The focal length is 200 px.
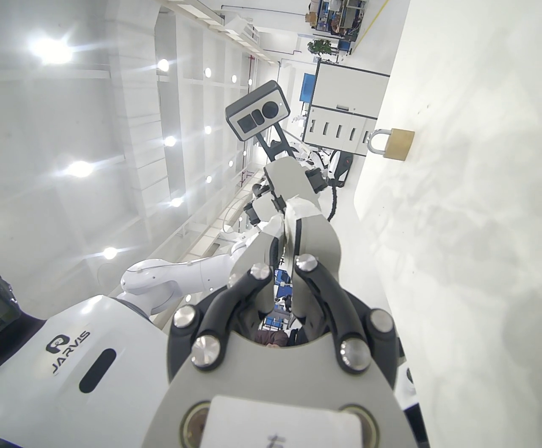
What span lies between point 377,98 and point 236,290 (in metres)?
1.943

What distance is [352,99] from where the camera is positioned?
1595mm

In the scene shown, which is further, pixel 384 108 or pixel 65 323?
pixel 384 108

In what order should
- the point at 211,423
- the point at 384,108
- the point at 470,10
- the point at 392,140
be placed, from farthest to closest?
1. the point at 384,108
2. the point at 392,140
3. the point at 470,10
4. the point at 211,423

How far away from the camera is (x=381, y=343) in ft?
0.200

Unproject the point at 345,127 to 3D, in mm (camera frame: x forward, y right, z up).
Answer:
(1689, 636, 695)

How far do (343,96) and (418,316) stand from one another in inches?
69.88

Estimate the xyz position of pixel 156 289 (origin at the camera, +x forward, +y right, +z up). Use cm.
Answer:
(51.4, -29.4, -20.5)

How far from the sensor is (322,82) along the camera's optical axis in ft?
5.204

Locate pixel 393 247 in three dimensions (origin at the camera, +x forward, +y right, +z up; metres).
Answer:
(0.297, 0.185, -0.056)

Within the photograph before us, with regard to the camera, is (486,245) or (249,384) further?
(486,245)

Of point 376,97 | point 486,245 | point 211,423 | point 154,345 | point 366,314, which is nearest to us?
point 211,423

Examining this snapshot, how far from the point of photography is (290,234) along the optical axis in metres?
0.112

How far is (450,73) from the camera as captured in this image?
8.85 inches

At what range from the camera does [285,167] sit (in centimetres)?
18.9

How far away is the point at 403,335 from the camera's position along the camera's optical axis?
229mm

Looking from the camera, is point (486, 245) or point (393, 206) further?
point (393, 206)

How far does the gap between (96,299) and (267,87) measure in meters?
0.533

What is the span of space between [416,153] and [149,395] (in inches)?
22.49

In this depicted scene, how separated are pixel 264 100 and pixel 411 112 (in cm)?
25.5

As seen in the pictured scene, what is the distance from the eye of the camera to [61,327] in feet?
1.061

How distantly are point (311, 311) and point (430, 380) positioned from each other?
19.7cm

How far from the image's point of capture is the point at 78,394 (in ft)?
0.859
